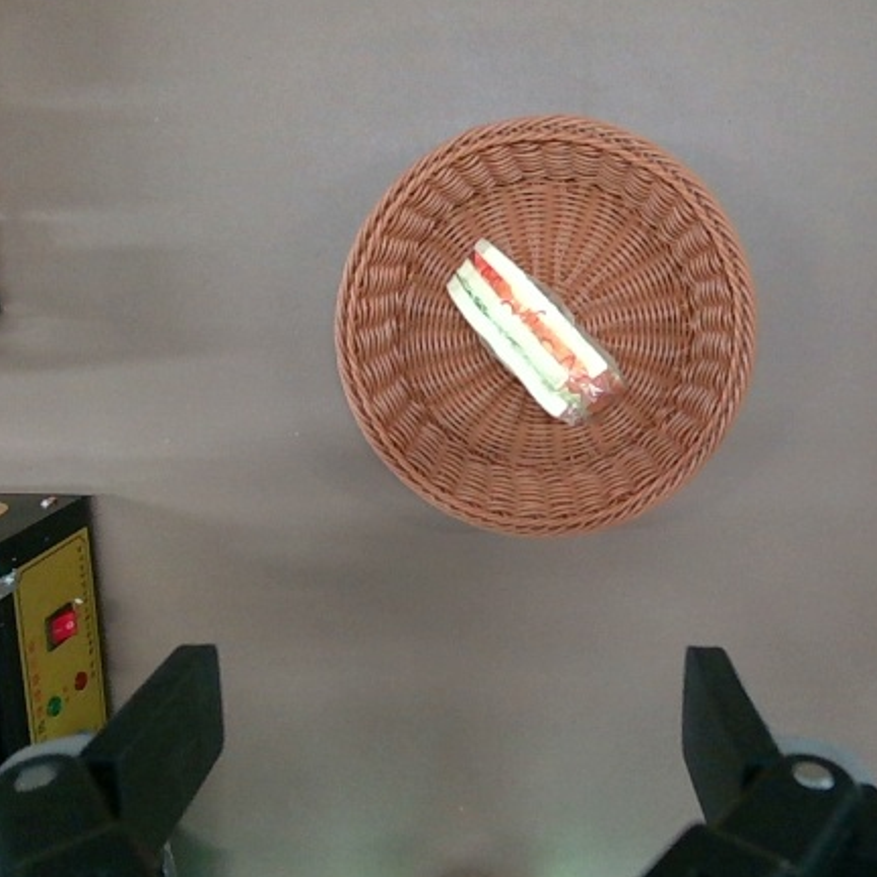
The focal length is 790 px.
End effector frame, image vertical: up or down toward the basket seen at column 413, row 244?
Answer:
up
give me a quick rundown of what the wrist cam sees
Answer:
A round brown wicker basket sits on a plain grey surface with a wrapped sandwich in it. At the left edge there's part of a black box with a gold panel, a red switch and small red and green round parts. Two dark gripper fingers show at the bottom corners.
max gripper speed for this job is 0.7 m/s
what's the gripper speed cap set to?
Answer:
0.7 m/s
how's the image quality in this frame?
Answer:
a bit soft and grainy
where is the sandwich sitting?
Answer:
It's inside the round wicker basket.
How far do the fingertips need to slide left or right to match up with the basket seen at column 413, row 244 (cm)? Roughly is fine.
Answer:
left: 6
